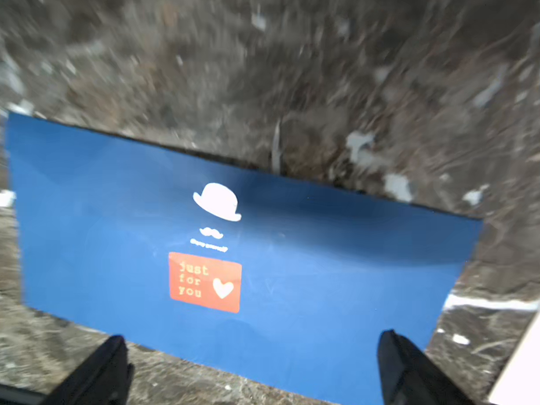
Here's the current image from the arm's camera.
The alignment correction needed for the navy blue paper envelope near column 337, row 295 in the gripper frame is 4.0 centimetres to the right and 2.2 centimetres down.
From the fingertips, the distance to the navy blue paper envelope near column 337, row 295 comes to 6.1 centimetres.
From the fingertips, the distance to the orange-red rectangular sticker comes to 6.1 centimetres.
